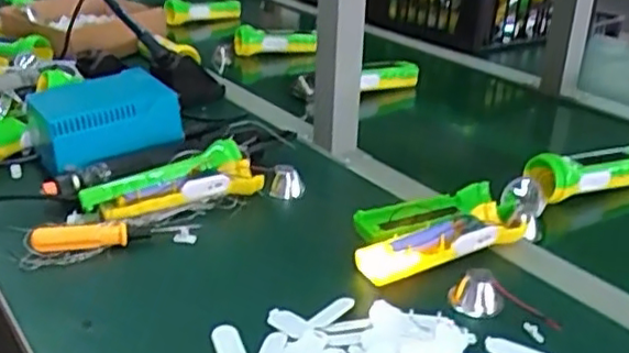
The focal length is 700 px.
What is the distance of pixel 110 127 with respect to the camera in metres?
0.75

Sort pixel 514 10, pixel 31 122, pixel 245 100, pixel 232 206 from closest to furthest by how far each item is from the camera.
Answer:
pixel 232 206 < pixel 31 122 < pixel 245 100 < pixel 514 10

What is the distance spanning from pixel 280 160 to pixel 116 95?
0.660ft

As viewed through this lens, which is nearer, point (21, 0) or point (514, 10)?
point (21, 0)

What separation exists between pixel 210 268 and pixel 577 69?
0.91 metres

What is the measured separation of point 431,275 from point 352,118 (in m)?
0.29

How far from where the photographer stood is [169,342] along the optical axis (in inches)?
21.17

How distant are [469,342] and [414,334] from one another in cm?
4.2

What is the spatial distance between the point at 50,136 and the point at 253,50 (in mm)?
599

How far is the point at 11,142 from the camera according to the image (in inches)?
32.13

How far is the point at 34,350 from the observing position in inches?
20.40

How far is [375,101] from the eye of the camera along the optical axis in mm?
1185

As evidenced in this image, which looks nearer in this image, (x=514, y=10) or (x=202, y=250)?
(x=202, y=250)

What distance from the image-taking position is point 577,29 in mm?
1247

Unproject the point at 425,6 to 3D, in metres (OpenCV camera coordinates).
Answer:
(0.231, -0.356, 1.469)

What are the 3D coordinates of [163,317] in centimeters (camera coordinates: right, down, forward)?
(-12.2, 11.3, 56.5)

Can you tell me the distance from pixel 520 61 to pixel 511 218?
34.18 inches

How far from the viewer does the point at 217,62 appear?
1.25 metres

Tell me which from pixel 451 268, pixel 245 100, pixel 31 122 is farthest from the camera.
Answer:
pixel 245 100

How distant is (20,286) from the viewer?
0.59 metres

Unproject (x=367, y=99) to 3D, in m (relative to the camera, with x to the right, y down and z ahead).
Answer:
(0.089, -0.129, 1.180)

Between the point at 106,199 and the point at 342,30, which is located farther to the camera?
the point at 342,30

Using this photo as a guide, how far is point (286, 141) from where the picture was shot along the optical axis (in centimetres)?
79.8
